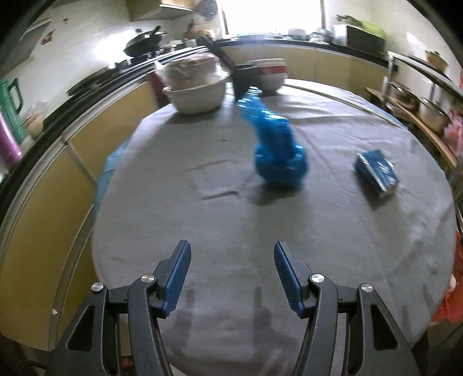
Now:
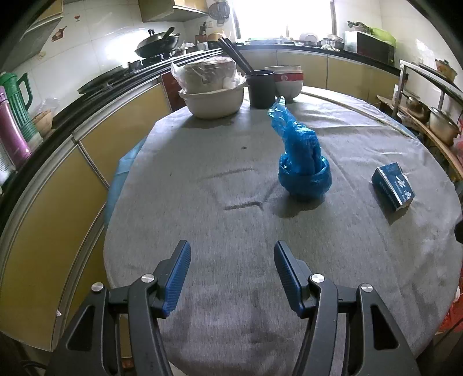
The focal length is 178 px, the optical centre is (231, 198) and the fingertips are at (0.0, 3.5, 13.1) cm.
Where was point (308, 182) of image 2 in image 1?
[283, 170]
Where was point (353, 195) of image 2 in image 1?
[333, 182]
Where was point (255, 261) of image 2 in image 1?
[231, 249]
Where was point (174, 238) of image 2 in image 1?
[156, 230]
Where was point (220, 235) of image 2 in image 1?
[198, 224]
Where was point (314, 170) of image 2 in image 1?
[288, 157]
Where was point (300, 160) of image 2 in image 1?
[273, 147]
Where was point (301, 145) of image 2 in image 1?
[271, 132]
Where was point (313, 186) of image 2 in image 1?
[289, 173]
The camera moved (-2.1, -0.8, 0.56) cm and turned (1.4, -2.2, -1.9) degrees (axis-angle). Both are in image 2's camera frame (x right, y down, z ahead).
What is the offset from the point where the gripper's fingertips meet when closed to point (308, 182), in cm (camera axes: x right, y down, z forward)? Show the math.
Match in image 1: (283, 170)
Lens distortion: too large to triangulate
Depth ≈ 20.0 cm
Right of the camera ≈ 9.4 cm
Down from the camera ≈ -1.9 cm
Offset = (right, down, depth) - fingertips = (9.4, -1.9, 20.0) - (0.0, 3.5, 13.1) = (9.4, -5.4, 6.9) cm
Between the fingers? no
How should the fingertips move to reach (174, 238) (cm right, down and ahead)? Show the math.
Match in image 1: (156, 230)
Lens distortion: too large to triangulate
Depth ≈ 21.7 cm
Right of the camera ≈ -7.2 cm
Down from the camera ≈ 5.2 cm
Offset = (right, down, depth) - fingertips = (-7.2, 5.2, 21.7) - (0.0, 3.5, 13.1) = (-7.2, 1.7, 8.6) cm
Between the fingers? no
